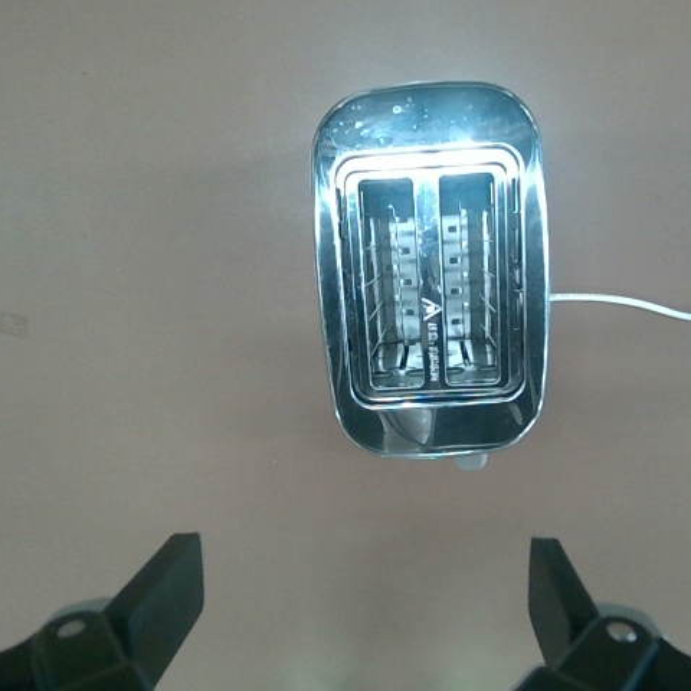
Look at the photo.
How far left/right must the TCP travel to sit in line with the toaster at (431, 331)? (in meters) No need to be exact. right: 0.03
